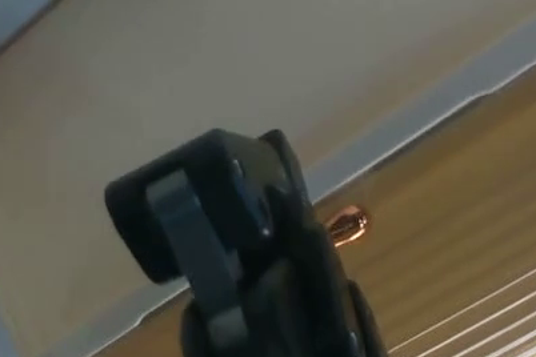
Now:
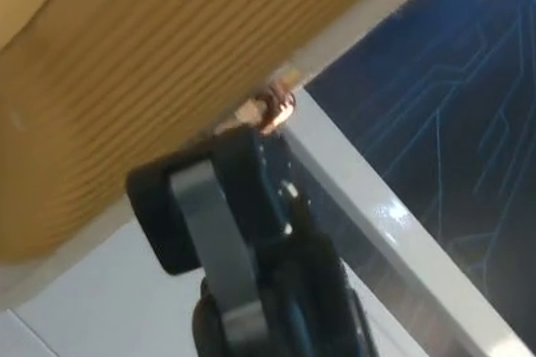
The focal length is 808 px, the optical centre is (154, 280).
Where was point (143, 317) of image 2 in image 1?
out of view
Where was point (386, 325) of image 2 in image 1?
out of view
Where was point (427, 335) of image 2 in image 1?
out of view
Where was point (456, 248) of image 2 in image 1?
out of view
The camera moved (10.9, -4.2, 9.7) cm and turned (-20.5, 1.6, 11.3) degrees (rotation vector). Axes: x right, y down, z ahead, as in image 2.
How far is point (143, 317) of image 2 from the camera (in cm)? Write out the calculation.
Match in image 1: out of view, so can't triangulate
Depth: about 125.6 cm
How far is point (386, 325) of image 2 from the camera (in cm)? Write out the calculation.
Match in image 1: out of view, so can't triangulate
Depth: about 136.8 cm
